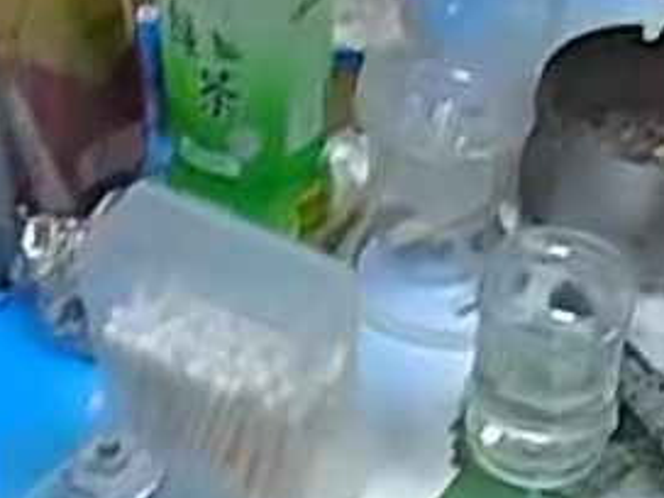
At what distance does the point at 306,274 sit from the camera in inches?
17.34

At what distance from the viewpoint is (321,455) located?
49.7cm

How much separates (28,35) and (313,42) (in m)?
0.105

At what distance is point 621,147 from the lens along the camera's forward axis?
0.644 metres

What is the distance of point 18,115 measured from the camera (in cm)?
57.4

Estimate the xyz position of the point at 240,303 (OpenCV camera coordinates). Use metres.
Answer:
(-0.027, 0.017, 0.442)

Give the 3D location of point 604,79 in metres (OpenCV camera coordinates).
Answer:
(0.119, -0.074, 0.628)

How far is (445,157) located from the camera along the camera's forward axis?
1.806 ft

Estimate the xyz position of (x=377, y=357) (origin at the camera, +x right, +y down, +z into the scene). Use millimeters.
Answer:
(17, 40, 540)

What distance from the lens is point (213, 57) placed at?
0.508 m

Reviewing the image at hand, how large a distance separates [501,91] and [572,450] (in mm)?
141

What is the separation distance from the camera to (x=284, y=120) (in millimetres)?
536

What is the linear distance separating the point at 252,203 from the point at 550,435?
0.144 metres

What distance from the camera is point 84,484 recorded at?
1.326 feet

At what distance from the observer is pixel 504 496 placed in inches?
19.45
